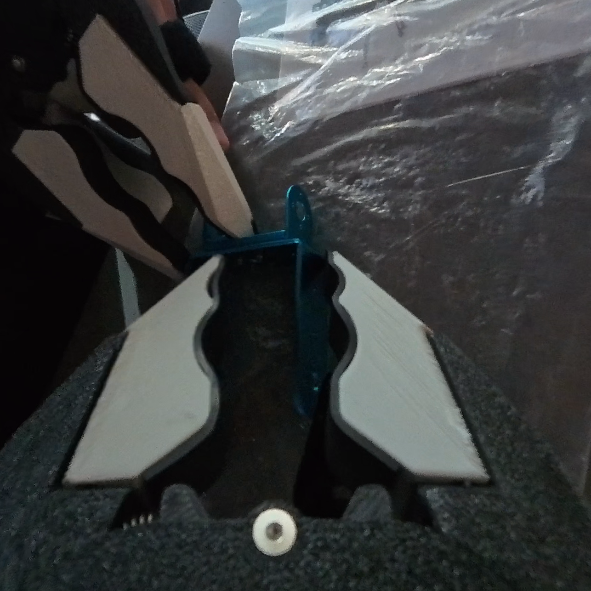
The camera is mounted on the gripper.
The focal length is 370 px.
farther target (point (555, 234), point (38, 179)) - point (38, 179)
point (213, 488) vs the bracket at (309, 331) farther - point (213, 488)
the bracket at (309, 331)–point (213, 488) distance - 88 mm
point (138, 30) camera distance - 128 mm
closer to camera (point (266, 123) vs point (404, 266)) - point (404, 266)
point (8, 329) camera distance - 209 mm
